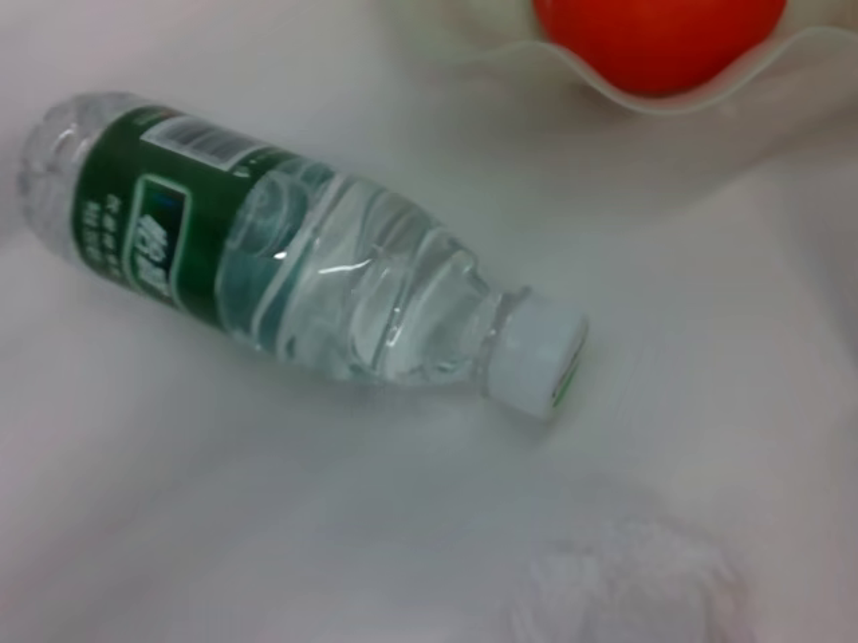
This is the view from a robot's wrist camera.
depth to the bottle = 22.4 cm
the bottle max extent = 17.7 cm
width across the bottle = 5.6 cm
